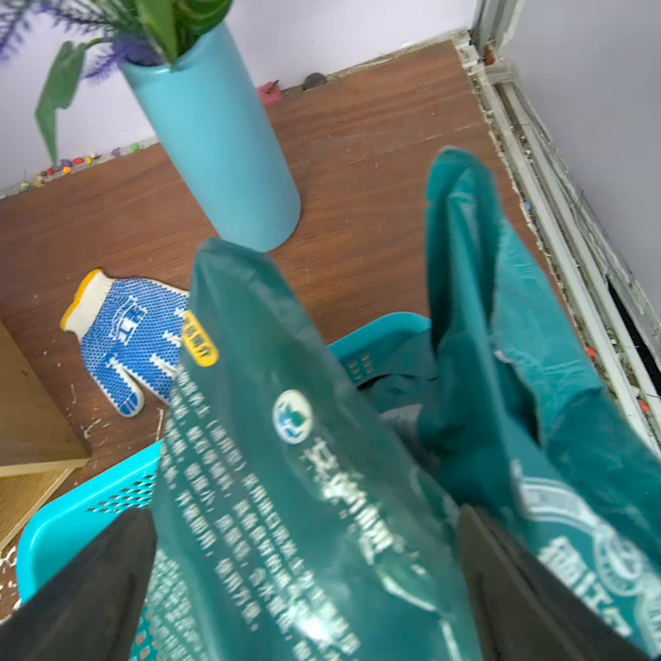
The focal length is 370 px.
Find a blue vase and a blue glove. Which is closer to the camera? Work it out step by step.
Blue vase: pixel (200, 99), depth ≈ 24.1 cm
Blue glove: pixel (123, 318), depth ≈ 41.9 cm
Comparison: 24.1 < 41.9
Closer to the camera: blue vase
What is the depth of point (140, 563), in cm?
9.3
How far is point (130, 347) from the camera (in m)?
0.411
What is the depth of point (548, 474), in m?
0.098
